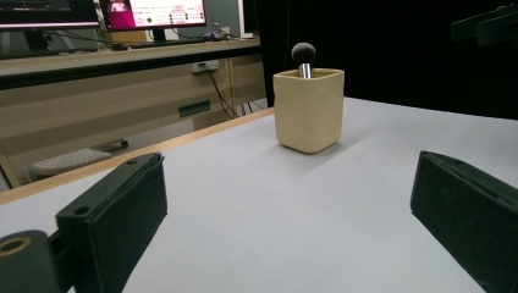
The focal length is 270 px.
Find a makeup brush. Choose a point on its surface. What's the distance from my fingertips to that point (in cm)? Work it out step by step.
Where the fingertips would meet: at (281, 164), depth ≈ 11.4 cm
Makeup brush: at (303, 51), depth ≈ 40.3 cm
Ahead = object depth - fingertip depth = 40.3 - 11.4 = 28.9 cm
Right of the fingertips ≈ 5.8 cm
Down from the fingertips ≈ -15.2 cm
Total distance = sqrt(ahead^2 + right^2 + down^2) = sqrt(28.9^2 + 5.8^2 + (-15.2)^2) = 33.2 cm
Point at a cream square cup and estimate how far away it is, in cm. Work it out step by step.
Position in the image: (308, 106)
Opposite edges: (309, 78), (309, 153)
Size in pixels = 153 - 78 = 75 px
Actual size ≈ 10.4 cm
Depth = focal length * actual size / size in pixels = 270 * 10.4 / 75 = 37.4 cm
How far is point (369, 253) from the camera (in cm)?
21.3
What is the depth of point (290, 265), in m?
0.207
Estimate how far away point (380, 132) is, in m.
0.445
